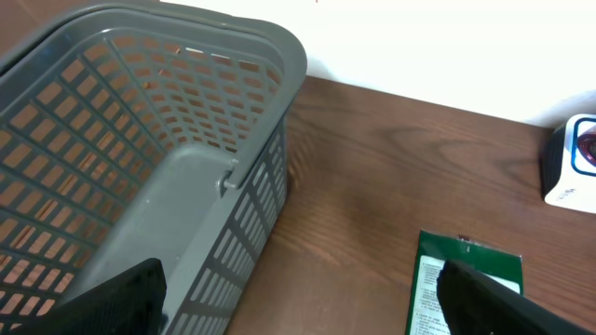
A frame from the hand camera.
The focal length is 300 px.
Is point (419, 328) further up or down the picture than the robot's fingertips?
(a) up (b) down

(b)

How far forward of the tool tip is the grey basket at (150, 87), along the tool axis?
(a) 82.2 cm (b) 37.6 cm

(b)

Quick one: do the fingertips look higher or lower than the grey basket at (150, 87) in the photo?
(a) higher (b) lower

(b)

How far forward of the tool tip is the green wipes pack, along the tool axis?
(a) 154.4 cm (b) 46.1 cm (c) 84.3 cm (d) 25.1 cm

(d)

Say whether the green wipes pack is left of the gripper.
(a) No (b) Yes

(a)

